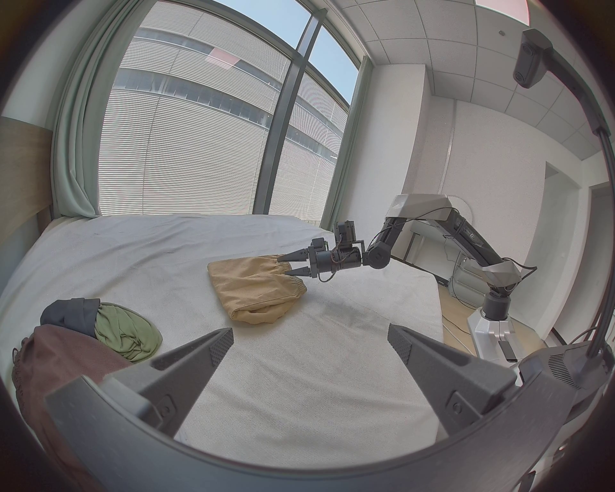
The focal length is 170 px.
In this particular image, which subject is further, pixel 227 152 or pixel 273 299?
pixel 227 152

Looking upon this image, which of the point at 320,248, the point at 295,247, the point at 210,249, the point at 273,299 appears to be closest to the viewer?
the point at 273,299

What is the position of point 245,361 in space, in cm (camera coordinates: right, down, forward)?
(-11.2, 20.7, 25.0)

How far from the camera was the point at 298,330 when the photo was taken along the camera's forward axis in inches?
14.03

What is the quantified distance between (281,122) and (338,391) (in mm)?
1732

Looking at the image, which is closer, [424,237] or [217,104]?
[217,104]

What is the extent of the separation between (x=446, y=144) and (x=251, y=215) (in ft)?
9.523

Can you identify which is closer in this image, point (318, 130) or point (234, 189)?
point (234, 189)

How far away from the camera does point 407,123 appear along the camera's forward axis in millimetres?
1542

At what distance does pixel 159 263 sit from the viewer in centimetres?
40.8

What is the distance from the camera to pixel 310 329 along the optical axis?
369 millimetres

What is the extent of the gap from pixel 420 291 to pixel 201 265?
941 mm

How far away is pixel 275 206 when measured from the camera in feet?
5.436

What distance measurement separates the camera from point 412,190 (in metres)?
2.159

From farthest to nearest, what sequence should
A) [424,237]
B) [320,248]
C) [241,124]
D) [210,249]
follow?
[424,237] > [241,124] > [210,249] > [320,248]

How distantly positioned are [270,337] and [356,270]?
21.17 inches

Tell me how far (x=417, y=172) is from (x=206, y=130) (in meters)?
2.634

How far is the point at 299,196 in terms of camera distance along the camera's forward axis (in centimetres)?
183.6

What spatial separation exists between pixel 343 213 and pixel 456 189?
1784 millimetres

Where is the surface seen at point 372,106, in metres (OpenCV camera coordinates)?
(0.866, -1.847, 1.702)

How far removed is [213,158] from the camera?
3.516 feet

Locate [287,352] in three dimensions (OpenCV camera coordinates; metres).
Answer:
(-0.040, 0.211, 0.292)

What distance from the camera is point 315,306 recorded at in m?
0.450
